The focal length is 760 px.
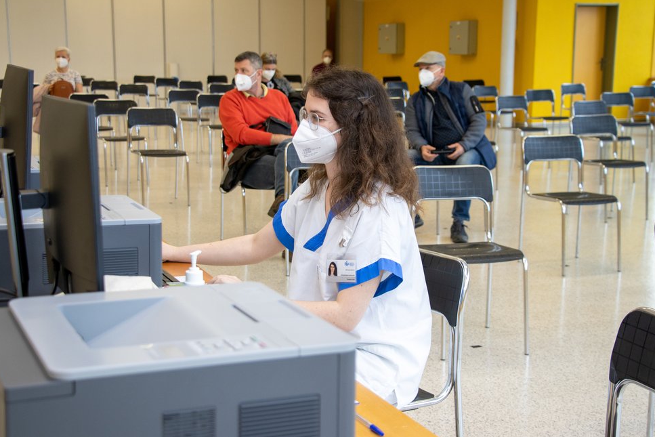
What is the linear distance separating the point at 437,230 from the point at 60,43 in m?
11.4

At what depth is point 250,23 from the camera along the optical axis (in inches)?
632

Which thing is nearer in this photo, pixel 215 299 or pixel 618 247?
pixel 215 299

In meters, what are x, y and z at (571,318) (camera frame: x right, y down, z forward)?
(1.17, 0.48, 3.68)

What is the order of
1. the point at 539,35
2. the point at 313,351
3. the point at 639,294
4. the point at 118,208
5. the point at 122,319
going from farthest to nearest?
the point at 539,35 > the point at 639,294 > the point at 118,208 > the point at 122,319 > the point at 313,351

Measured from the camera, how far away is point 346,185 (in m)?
1.76

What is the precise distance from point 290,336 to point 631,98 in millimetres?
9743

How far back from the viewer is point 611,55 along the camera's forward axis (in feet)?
45.4

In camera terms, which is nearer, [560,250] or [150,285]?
[150,285]

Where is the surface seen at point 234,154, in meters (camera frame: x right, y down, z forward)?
(-0.61, -0.42, 4.98)

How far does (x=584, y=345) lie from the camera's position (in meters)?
3.32

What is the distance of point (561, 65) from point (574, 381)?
37.1 feet

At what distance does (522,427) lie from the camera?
258 cm

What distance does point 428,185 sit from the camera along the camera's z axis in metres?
3.69

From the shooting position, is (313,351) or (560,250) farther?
(560,250)

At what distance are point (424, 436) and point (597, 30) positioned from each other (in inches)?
549

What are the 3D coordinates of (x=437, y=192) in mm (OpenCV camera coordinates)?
(534, -124, 3694)

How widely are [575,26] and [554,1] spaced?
710mm

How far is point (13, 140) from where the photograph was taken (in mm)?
1860

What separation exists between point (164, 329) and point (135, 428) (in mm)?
149

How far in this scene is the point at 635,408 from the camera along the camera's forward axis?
275cm

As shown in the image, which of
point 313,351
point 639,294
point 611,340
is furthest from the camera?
point 639,294

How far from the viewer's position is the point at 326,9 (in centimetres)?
1726
